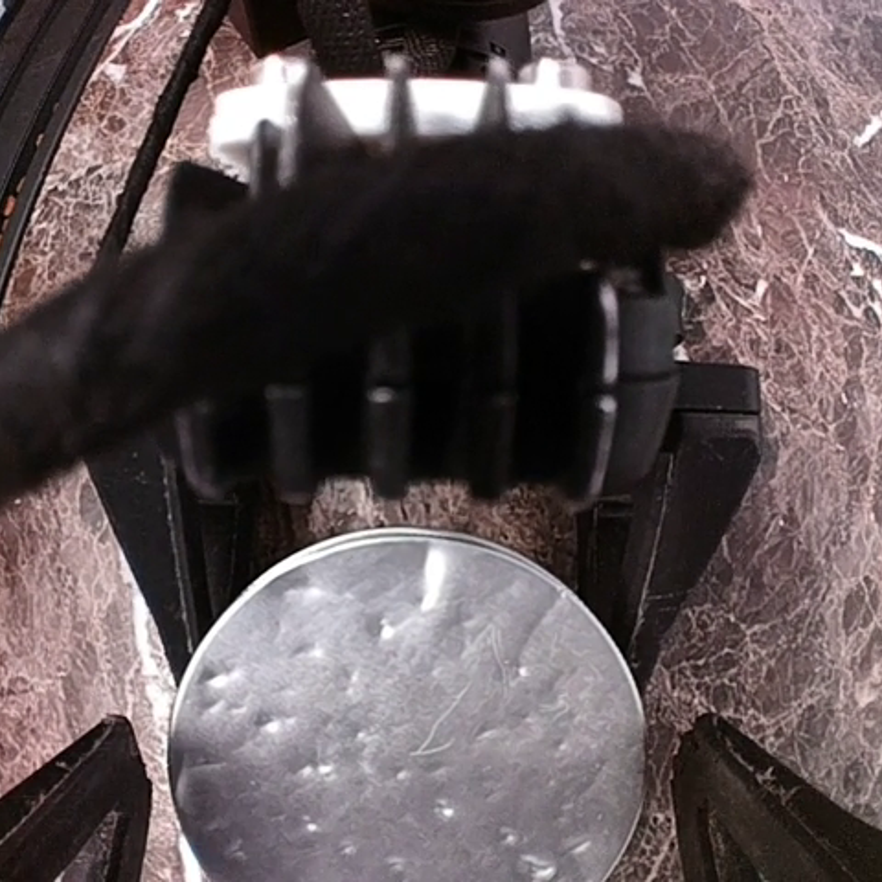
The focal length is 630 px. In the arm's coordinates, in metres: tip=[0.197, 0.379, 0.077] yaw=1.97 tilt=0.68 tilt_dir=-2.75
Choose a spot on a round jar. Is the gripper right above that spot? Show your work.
Round jar: pixel (410, 719)
Spot straight below the gripper: (411, 761)
Error right in the picture ≈ 0.000 m
Error up in the picture ≈ 0.008 m
Picture right, in the arm's axes = (cos(yaw), sin(yaw)) = (cos(1.97), sin(1.97)) = (-0.389, 0.921)
Picture up, in the arm's axes = (-sin(yaw), cos(yaw)) = (-0.921, -0.389)
Move = error right × picture right + error up × picture up = 0.000 × (-0.389, 0.921) + 0.008 × (-0.921, -0.389) = (-0.007, -0.003) m
New position = tip + move = (0.197, 0.379) + (-0.007, -0.003) = (0.190, 0.376) m
Length of the move = √((-0.007)² + (-0.003)²) = 0.008 m
Lined up (within 0.02 m)? 0.008 < 0.02, so yes
